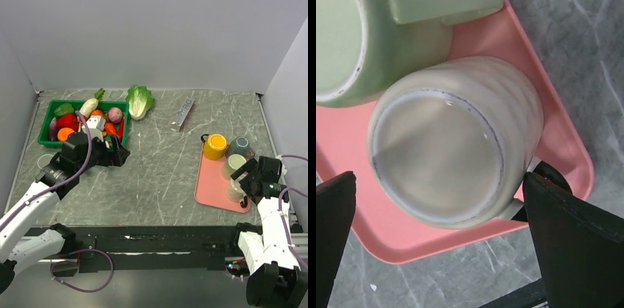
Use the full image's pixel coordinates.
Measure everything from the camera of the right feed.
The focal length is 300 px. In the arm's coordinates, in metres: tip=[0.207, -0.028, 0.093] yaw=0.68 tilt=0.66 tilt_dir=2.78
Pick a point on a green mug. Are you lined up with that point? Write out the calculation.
Green mug: at (316, 31)
Spot straight below the gripper: (438, 179)
Error right in the image ≈ -0.060 m
Error up in the image ≈ 0.070 m
Image right, in the arm's axes = (cos(yaw), sin(yaw)) = (cos(0.68), sin(0.68)) = (0.778, 0.629)
Image up, in the arm's axes = (-sin(yaw), cos(yaw)) = (-0.629, 0.778)
Move = error right · image right + error up · image up = -0.060 · (0.778, 0.629) + 0.070 · (-0.629, 0.778) = (-0.091, 0.017) m
Target = tip + move = (0.207, -0.028) + (-0.091, 0.017) = (0.116, -0.011) m
Length of the move = √((-0.091)² + 0.017²) = 0.093 m
Lined up (within 0.02 m)? 0.093 ≥ 0.02, so no
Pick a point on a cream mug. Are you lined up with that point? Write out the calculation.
Cream mug: at (440, 155)
Spot straight below the gripper: (438, 179)
Error right in the image ≈ 0.005 m
Error up in the image ≈ 0.015 m
Image right, in the arm's axes = (cos(yaw), sin(yaw)) = (cos(0.68), sin(0.68)) = (0.778, 0.629)
Image up, in the arm's axes = (-sin(yaw), cos(yaw)) = (-0.629, 0.778)
Move = error right · image right + error up · image up = 0.005 · (0.778, 0.629) + 0.015 · (-0.629, 0.778) = (-0.006, 0.015) m
Target = tip + move = (0.207, -0.028) + (-0.006, 0.015) = (0.201, -0.013) m
Length of the move = √((-0.006)² + 0.015²) = 0.016 m
Lined up (within 0.02 m)? 0.016 < 0.02, so yes
